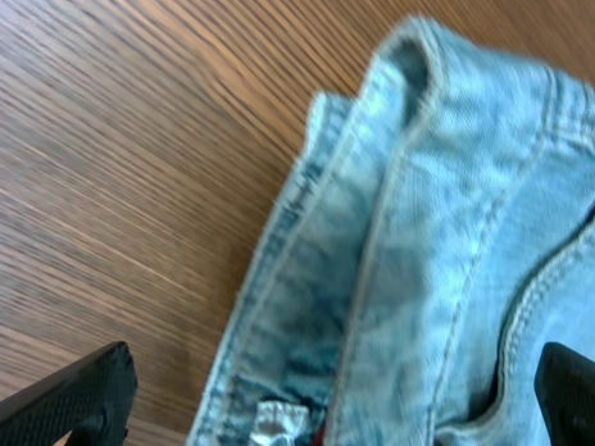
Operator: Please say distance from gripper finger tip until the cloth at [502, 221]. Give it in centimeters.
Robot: 11.3 centimeters
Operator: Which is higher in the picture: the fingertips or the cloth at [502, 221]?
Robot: the cloth at [502, 221]
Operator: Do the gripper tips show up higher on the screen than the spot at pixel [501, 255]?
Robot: no
